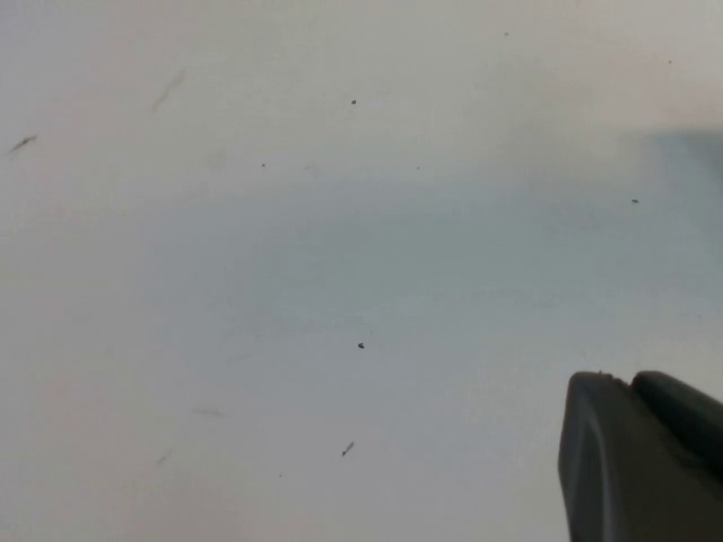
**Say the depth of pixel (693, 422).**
Somewhere near 9.3 centimetres.

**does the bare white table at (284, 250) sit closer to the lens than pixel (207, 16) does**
yes

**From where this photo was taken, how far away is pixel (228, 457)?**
Roughly 28.1 centimetres from the viewpoint.

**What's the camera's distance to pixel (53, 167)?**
It's about 42.1 centimetres away.

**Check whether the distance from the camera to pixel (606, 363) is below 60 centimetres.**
yes

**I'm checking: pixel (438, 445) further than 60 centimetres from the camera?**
no

